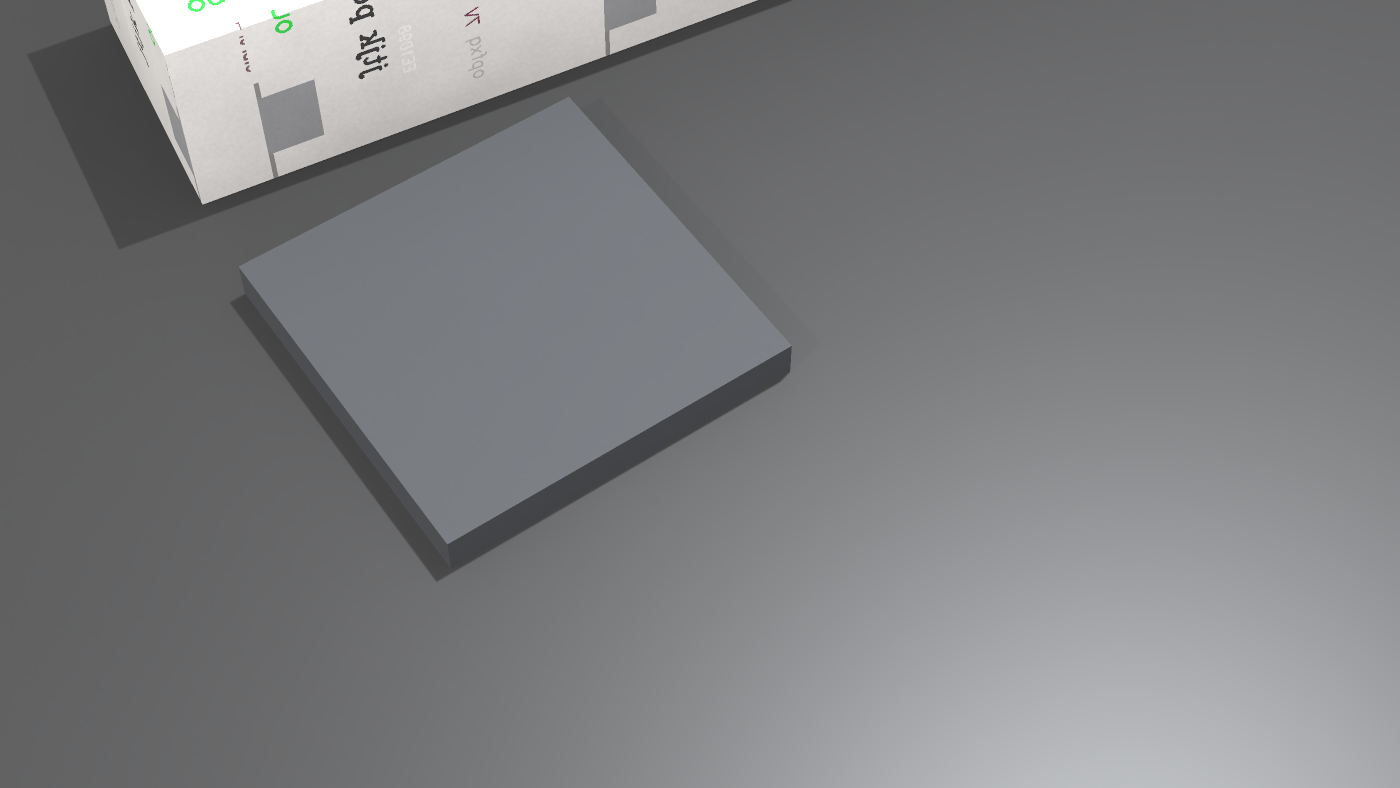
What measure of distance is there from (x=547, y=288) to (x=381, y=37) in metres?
0.05

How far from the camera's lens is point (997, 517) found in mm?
378

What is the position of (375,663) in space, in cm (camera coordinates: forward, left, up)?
(36.3, 4.9, -4.1)

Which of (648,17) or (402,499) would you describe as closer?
(402,499)

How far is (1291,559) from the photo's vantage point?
37.4 centimetres

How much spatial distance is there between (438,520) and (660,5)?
11.2 centimetres

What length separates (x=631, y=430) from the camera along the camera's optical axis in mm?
378

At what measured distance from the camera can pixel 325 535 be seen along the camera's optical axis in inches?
14.79

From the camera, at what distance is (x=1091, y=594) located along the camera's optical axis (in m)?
0.37

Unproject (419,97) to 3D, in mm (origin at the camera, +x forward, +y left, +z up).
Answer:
(417, 49, 51)

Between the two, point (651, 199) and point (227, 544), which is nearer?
point (227, 544)

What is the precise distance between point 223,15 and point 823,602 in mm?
134

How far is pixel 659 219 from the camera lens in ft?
1.32

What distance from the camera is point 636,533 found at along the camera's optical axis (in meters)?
0.38

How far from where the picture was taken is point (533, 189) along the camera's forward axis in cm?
40.6

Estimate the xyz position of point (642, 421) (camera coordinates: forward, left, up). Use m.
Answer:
(0.379, 0.009, -0.004)

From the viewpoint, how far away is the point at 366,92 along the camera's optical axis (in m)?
0.41

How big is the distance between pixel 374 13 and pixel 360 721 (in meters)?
0.12

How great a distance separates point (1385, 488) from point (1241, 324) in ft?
0.12

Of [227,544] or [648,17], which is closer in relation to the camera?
[227,544]

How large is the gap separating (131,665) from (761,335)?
111 millimetres
